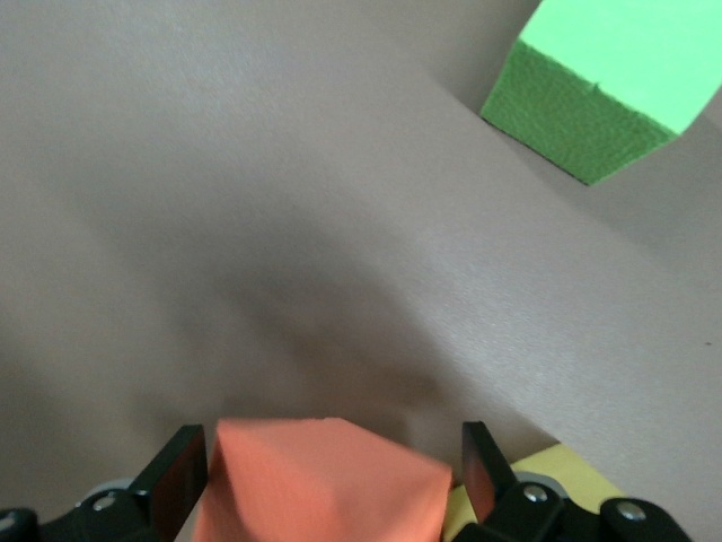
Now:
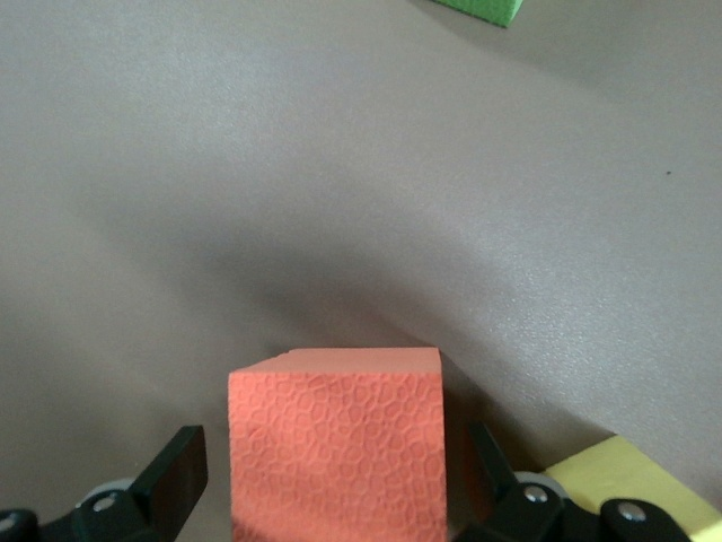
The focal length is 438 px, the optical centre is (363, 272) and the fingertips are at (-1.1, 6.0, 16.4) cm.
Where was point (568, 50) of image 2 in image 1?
[639, 218]
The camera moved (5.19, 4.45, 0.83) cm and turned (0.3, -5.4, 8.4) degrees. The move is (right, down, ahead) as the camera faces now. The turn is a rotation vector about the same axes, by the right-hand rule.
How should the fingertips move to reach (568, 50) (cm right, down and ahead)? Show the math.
Match in image 1: (639, 218)
Lens distortion: small
Without the rotation = (639, 218) rotated by (-0.3, 5.4, -8.4) degrees = (688, 171)
Parallax in y = 171 − 50 = 121 px
Pixels from centre = 171 − 272 = -101 px
Depth = (focal length × move down − pixels from centre × move ahead) ÷ parallax = (438 × 4.45 − (-101) × 0.83) ÷ 121 = (1949.1 − (-83.83)) ÷ 121 = 2032.93 ÷ 121 = 16.8 cm
Right of the camera = (x − centre x) × depth ÷ focal length = (568 − 363) × 16.8 ÷ 438 = 7.9 cm
Down from the camera = (y − centre y) × depth ÷ focal length = (50 − 272) × 16.8 ÷ 438 = -8.5 cm
Offset = (right, down, depth) − fingertips = (7.9, -8.5, 16.8) − (-1.1, 6.0, 16.4) = (9.0, -14.5, 0.4) cm
Between the fingers? no
